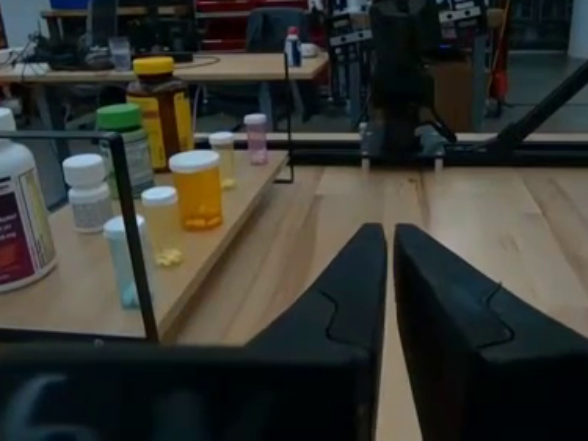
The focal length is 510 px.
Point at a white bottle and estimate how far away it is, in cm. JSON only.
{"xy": [83, 165], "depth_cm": 45.3}
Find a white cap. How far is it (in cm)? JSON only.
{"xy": [192, 160], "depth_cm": 45.7}
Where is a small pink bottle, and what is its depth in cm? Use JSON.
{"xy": [254, 120], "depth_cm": 63.1}
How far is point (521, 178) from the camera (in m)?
0.711
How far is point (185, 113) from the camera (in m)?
0.628
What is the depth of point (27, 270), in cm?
38.1
